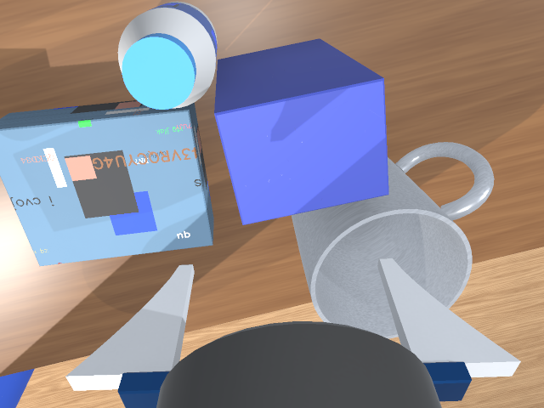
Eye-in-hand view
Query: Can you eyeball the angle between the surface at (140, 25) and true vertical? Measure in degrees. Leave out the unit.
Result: 27
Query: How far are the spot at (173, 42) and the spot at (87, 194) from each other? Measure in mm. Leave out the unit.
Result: 140
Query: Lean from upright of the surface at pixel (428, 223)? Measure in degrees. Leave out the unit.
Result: 1
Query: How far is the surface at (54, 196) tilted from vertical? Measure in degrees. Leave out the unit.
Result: 90
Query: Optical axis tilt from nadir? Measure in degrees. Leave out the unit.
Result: 29
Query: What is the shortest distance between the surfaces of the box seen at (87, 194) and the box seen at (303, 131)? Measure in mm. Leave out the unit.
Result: 22
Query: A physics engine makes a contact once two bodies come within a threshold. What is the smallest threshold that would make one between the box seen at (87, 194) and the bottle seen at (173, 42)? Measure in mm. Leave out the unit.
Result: 11
